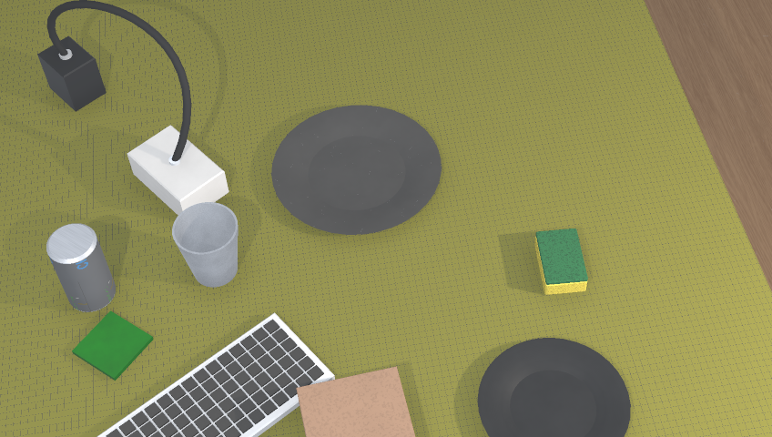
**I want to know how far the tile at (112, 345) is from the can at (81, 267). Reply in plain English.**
distance from the tile at (112, 345) to the can at (81, 267) is roughly 0.12 m

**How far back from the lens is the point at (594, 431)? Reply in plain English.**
The distance from the camera to the point at (594, 431) is 1.45 m.

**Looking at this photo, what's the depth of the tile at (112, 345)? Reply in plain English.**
The tile at (112, 345) sits 1.55 m from the camera.

